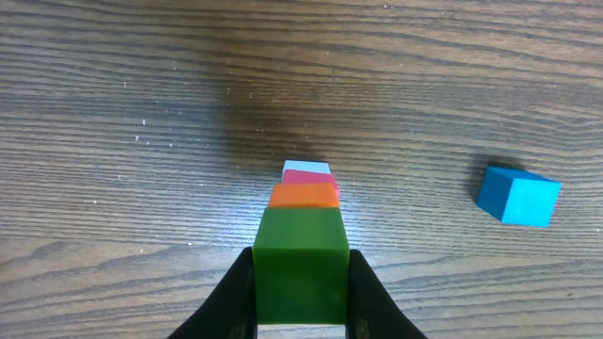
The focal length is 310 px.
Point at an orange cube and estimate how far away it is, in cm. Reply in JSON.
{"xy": [302, 195], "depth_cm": 12.0}
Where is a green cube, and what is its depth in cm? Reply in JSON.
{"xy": [301, 246], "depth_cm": 8.3}
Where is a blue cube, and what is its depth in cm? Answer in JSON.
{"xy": [518, 196], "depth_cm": 16.3}
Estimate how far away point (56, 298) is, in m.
0.212
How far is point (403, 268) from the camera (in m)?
0.203
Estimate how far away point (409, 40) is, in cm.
16.9
